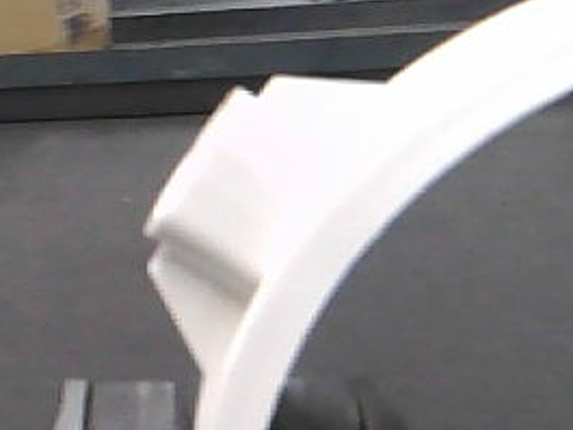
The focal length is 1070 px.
<question>I'm trying to tell which is farther from the camera, point 187,59 or point 381,338.</question>
<answer>point 187,59</answer>
<question>How far away from the viewer does point 243,331 sit? [inches] Digits only.</question>
<answer>3.5</answer>
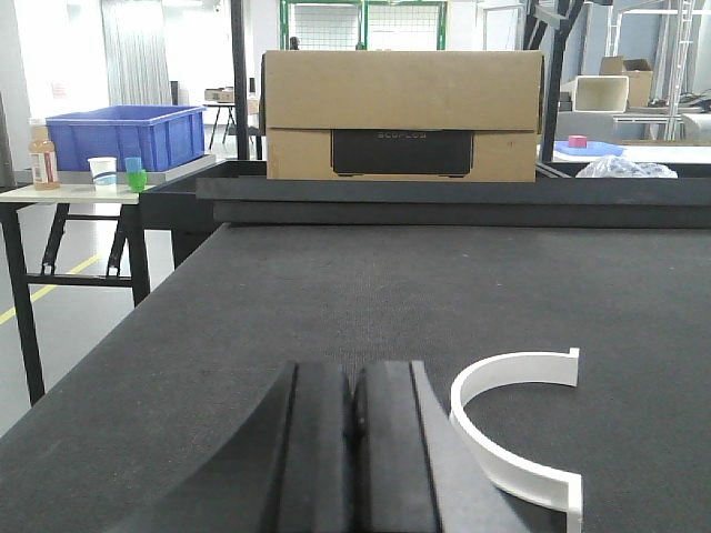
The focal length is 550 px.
<question>I'm trying to tell which is farther from the camera, point 342,428 or point 604,489.</question>
<answer>point 604,489</answer>
<question>How far away from the viewer does point 219,278 sit? [inches] Digits only.</question>
<answer>27.6</answer>
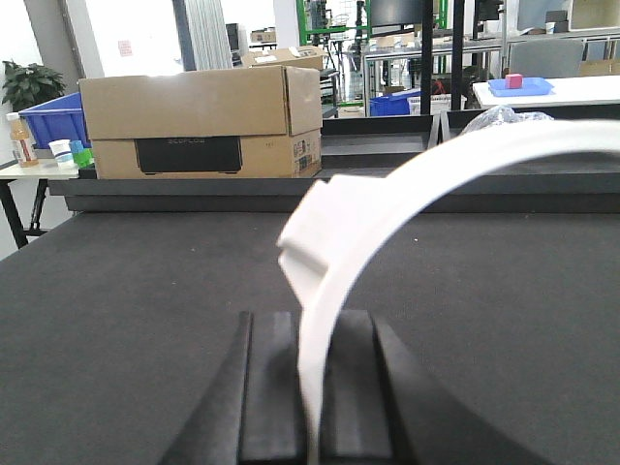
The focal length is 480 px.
<question>I'm trying to tell which is farther from the camera, point 440,266 or point 430,117.</question>
<answer>point 430,117</answer>
<question>How far away from the viewer does point 337,164 sit? [inches] Digits only.</question>
<answer>48.2</answer>
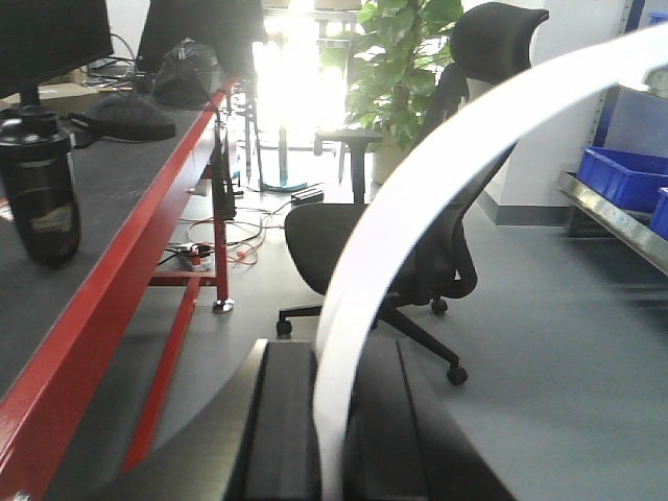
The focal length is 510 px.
<question>I'm trying to tell which is farther from the camera, point 481,162 or point 553,396.</question>
<answer>point 553,396</answer>
<question>How far away from the viewer does point 145,156 sit? [inches] Digits only.</question>
<answer>44.6</answer>
